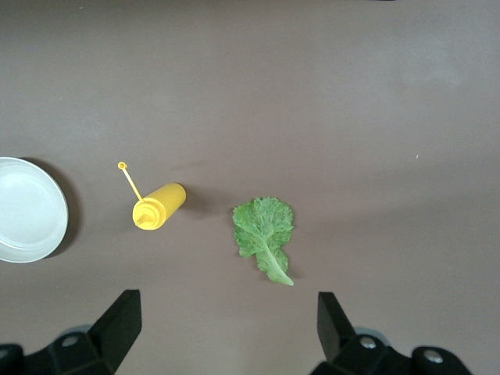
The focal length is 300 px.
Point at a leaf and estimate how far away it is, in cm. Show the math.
Location: (266, 230)
Opposite edges: (262, 198), (262, 272)
Size in the image = 272 - 198 = 74 px
Real size: about 13.9 cm
Distance from the camera = focal length * real size / size in the image = 300 * 13.9 / 74 = 56.4 cm
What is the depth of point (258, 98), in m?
0.53
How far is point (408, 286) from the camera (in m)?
0.59
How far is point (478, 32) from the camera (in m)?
0.51
